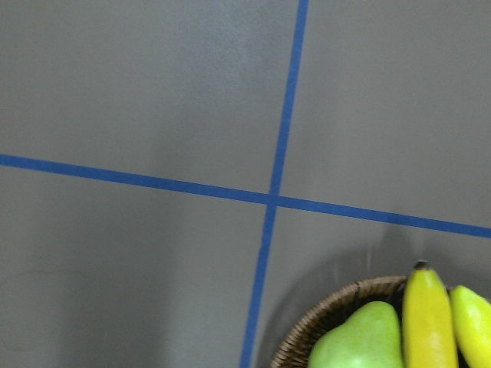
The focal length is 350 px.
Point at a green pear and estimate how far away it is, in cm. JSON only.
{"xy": [365, 341], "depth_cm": 28.0}
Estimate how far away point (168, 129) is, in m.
0.33
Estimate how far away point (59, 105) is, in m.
0.33
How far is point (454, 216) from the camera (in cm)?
35.9
